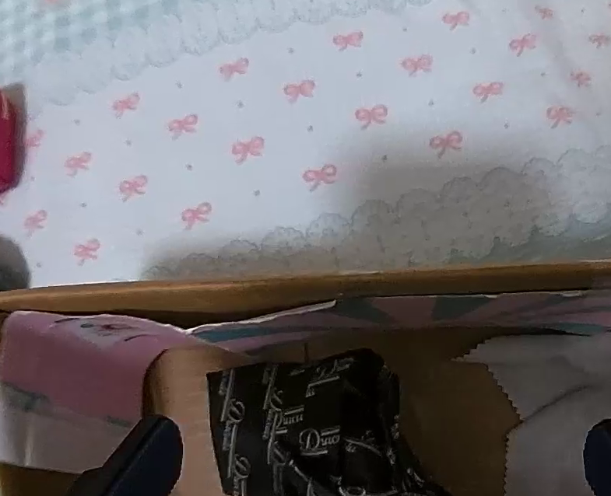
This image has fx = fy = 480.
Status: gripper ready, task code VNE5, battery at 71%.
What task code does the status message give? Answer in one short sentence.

The task code is VNE5.

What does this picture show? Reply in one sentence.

An open cardboard box holding a crumpled black item with pale lettering and a grey cloth sits on a white fabric patterned with pink bows, with dark gripper tips at the bottom of the view.

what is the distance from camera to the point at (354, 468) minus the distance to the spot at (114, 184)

-77 millimetres

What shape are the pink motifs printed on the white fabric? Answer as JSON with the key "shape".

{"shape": "bow"}

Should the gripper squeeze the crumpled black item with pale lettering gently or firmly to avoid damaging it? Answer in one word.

Gently

